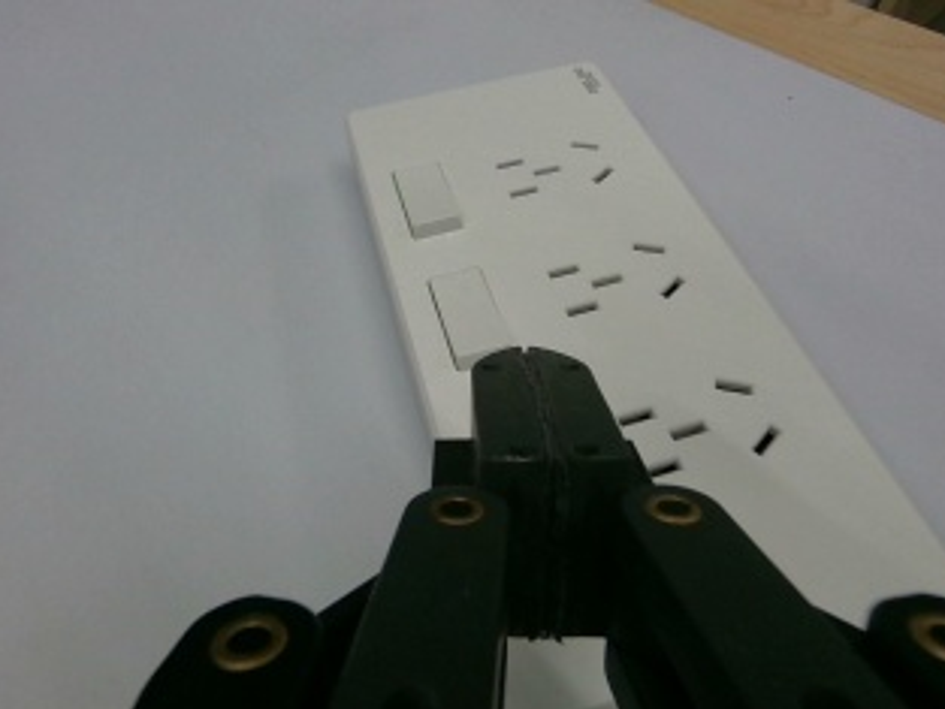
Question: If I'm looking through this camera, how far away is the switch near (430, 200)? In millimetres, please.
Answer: About 181 millimetres.

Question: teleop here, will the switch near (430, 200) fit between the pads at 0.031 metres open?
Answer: yes

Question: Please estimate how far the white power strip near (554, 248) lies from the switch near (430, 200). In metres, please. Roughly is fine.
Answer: Roughly 0.04 metres in a straight line.

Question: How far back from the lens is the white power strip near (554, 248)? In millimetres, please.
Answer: Close to 171 millimetres.

